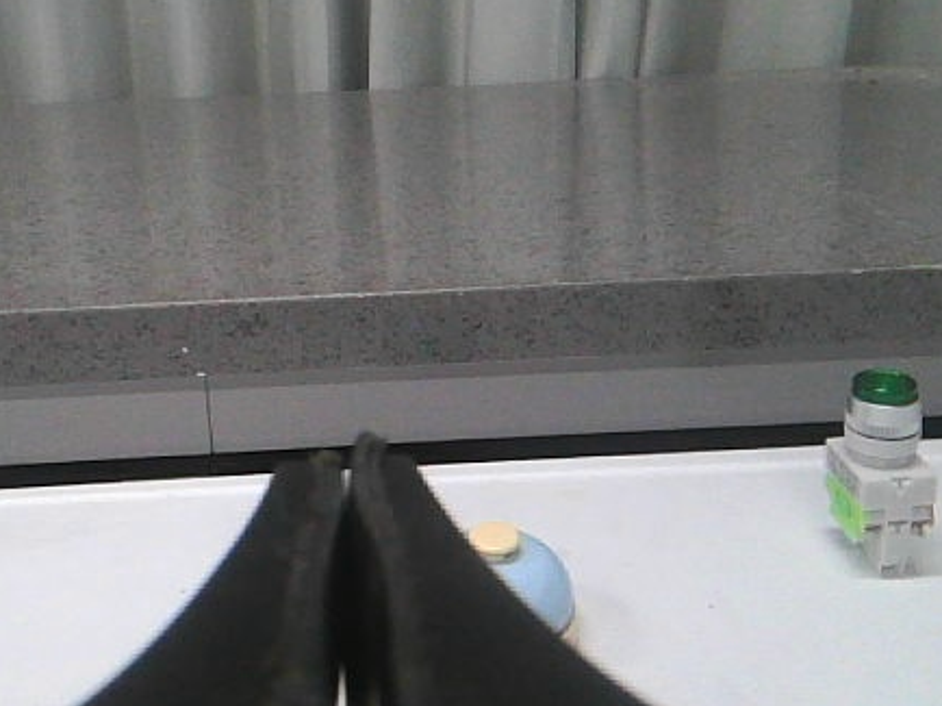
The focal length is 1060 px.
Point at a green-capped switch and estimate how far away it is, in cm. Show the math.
Position in the image: (882, 500)
Edges: (881, 370), (881, 572)
Size in the image = 572 - 370 = 202 px
Real size ≈ 8.4 cm
Depth = focal length * real size / size in the image = 1060 * 8.4 / 202 = 44.1 cm
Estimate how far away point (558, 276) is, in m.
0.525
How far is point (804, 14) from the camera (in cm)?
116.3
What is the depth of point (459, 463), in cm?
56.0
